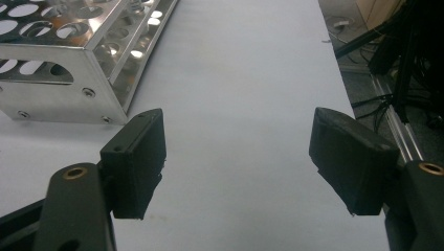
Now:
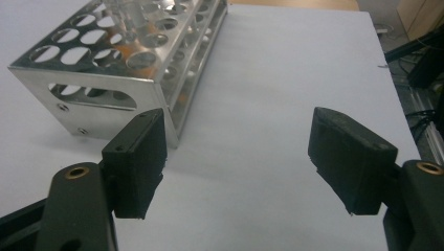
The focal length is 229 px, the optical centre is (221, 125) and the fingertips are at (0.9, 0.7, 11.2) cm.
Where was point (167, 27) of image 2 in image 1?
[104, 1]
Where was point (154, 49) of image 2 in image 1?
[87, 20]
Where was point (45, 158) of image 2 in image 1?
out of view
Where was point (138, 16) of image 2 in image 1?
out of view
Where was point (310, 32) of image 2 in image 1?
[261, 14]
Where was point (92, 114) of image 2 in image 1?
[30, 93]
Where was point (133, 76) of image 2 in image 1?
[62, 45]
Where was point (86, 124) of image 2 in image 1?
[26, 106]
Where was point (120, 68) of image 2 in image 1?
[50, 38]
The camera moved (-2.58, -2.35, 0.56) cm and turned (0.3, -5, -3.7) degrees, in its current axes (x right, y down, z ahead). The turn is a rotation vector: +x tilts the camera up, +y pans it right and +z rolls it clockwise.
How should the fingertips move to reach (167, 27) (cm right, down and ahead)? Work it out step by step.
Match in image 1: (104, 1)
Lens distortion: small
Without the rotation = (104, 1) rotated by (-0.3, 5, 3.7) degrees = (136, 1)
Disparity in x = 136 - 167 = -31 px
Pixels from centre = 136 - 221 = -85 px
Depth = (focal length * move right - pixels from centre * move ahead) / disparity = (229 * (-2.58) - (-85) * 0.56) / (-31) = (-590.82 - (-47.6)) / (-31) = -543.22 / (-31) = 17.5 cm
Right of the camera = (x - centre x) * depth / focal length = (167 - 221) * 17.5 / 229 = -4.1 cm
Down from the camera = (y - centre y) * depth / focal length = (27 - 125) * 17.5 / 229 = -7.5 cm
From the fingertips = (right, down, depth) - fingertips = (-4.1, -7.5, 17.5) - (0.9, 0.7, 11.2) = (-5.0, -8.2, 6.3) cm
Between the fingers? no
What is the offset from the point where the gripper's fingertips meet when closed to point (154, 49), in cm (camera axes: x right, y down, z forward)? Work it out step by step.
Match in image 1: (87, 20)
Lens distortion: small
Without the rotation = (87, 20) rotated by (-0.3, 5, 3.7) degrees = (119, 19)
Disparity in x = 119 - 154 = -35 px
Pixels from centre = 119 - 221 = -102 px
Depth = (focal length * move right - pixels from centre * move ahead) / disparity = (229 * (-2.58) - (-102) * 0.56) / (-35) = (-590.82 - (-57.12)) / (-35) = -533.7 / (-35) = 15.2 cm
Right of the camera = (x - centre x) * depth / focal length = (154 - 221) * 15.2 / 229 = -4.4 cm
Down from the camera = (y - centre y) * depth / focal length = (49 - 125) * 15.2 / 229 = -5.0 cm
From the fingertips = (right, down, depth) - fingertips = (-4.4, -5.0, 15.2) - (0.9, 0.7, 11.2) = (-5.3, -5.7, 4.0) cm
Between the fingers? no
